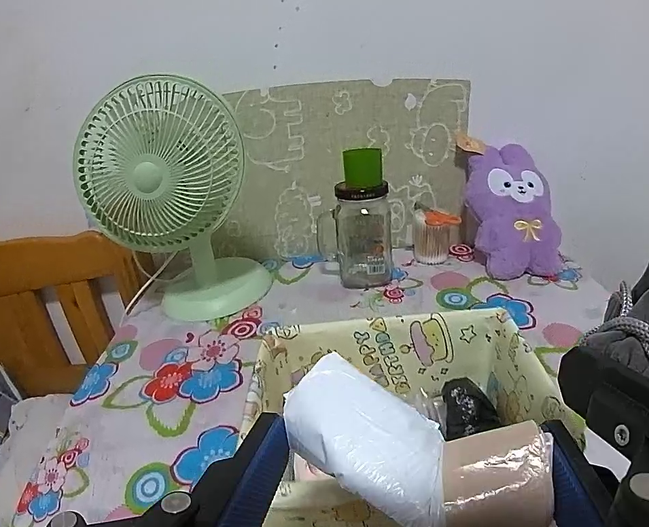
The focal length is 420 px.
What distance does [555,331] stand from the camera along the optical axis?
431 mm

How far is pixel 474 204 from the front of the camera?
597 mm

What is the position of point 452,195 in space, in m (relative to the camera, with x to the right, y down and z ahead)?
(0.211, -0.116, 0.672)

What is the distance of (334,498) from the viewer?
182 millimetres

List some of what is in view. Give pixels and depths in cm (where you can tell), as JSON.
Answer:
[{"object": "yellow fabric bin", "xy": [472, 343], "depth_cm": 31.8}, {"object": "glass jar", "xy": [363, 244]}]

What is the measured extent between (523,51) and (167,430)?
0.720 m

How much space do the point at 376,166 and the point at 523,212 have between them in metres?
0.223

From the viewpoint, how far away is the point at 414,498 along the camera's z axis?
85 millimetres

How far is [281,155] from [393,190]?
0.191m

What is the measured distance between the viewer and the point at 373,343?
32.1cm

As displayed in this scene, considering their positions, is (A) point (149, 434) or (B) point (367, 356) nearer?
(B) point (367, 356)

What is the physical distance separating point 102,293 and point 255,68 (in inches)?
19.47

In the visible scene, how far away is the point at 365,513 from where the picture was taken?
189 millimetres

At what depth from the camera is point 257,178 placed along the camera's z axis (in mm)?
670

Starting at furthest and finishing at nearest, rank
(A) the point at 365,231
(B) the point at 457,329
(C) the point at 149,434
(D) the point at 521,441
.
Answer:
(A) the point at 365,231
(C) the point at 149,434
(B) the point at 457,329
(D) the point at 521,441

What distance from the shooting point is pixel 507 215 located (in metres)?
0.554

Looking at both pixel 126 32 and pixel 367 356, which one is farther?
pixel 126 32

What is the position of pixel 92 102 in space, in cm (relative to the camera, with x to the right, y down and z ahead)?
(-41.2, -28.3, 60.8)
